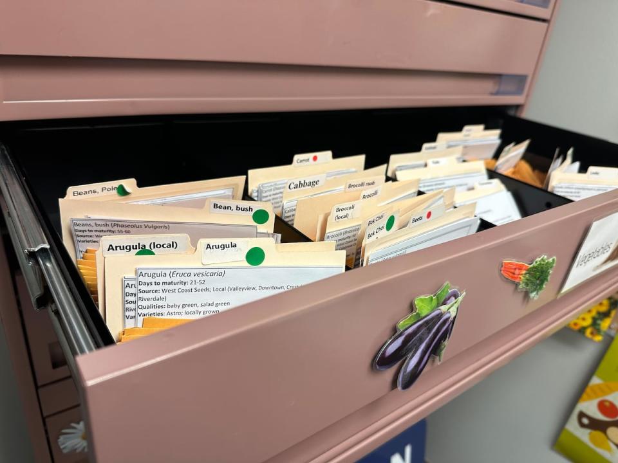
The tabbed divider card seen at [212, 276], length end to end?
Answer:
0.146 m.
please estimate depth for the tabbed divider card seen at [212, 276]
Answer:
0.369 m.
